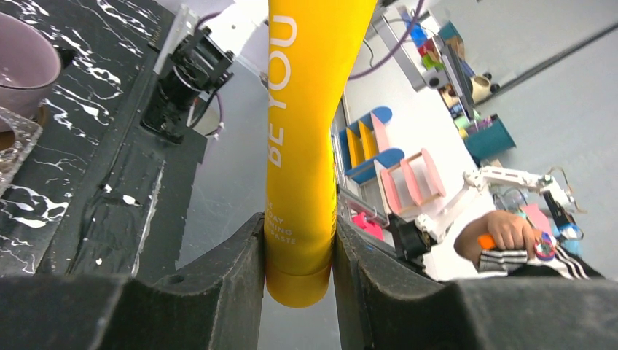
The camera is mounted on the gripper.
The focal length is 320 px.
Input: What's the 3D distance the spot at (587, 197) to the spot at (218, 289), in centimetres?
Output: Approx. 263.7 centimetres
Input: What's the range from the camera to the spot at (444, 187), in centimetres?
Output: Approx. 221.3 centimetres
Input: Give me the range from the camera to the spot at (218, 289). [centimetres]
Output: Approx. 6.1 centimetres
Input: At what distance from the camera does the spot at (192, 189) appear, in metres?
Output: Approx. 0.510 metres
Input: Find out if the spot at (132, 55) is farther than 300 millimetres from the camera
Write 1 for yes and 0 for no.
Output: 1
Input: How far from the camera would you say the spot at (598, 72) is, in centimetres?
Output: Approx. 214.0 centimetres
